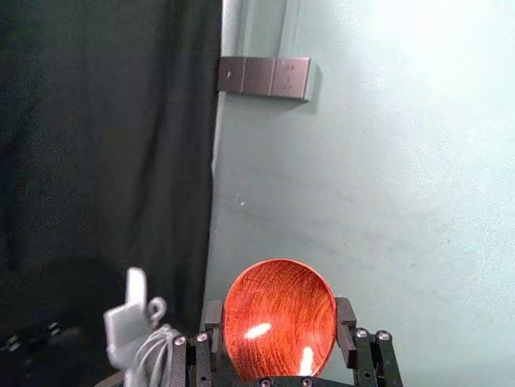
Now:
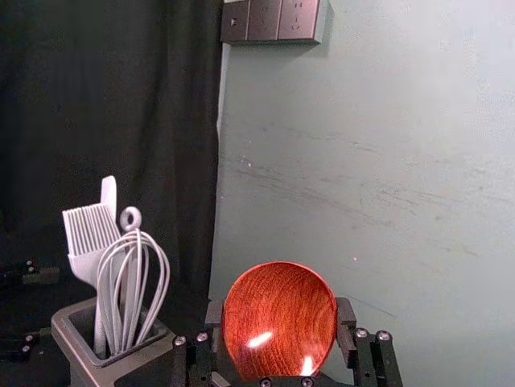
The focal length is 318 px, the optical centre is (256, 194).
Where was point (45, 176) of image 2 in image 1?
[49, 217]
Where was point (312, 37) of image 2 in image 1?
[302, 97]
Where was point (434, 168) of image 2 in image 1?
[409, 220]
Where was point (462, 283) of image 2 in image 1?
[433, 324]
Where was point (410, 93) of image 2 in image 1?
[389, 153]
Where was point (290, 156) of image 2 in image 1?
[281, 199]
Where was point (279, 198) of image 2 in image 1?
[270, 237]
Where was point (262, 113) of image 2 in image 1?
[255, 157]
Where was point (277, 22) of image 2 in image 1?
[270, 80]
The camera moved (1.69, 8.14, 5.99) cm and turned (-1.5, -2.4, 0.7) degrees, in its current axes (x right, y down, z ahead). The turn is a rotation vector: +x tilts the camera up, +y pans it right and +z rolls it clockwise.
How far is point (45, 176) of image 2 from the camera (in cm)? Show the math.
Same point in image 1: (49, 217)
Lens distortion: small
With the camera's turn undone = (49, 217) rotated by (1.5, 2.4, -0.7) degrees = (68, 211)
Shift in y = 211 - 176 = 35 px
Pixels from centre = 211 - 194 = 17 px
Depth = (focal length * move down - pixels from centre * move ahead) / shift = (318 * 8.14 - 17 * 5.99) / 35 = (2588.52 - 101.83) / 35 = 2486.69 / 35 = 71.0 cm
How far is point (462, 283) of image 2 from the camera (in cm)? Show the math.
Same point in image 1: (433, 324)
Lens distortion: small
With the camera's turn undone = (433, 324) rotated by (1.5, 2.4, -0.7) degrees = (450, 315)
Shift in y = 315 - 283 = 32 px
Pixels from centre = 315 - 194 = 121 px
Depth = (focal length * move down - pixels from centre * move ahead) / shift = (318 * 8.14 - 121 * 5.99) / 32 = (2588.52 - 724.79) / 32 = 1863.73 / 32 = 58.2 cm
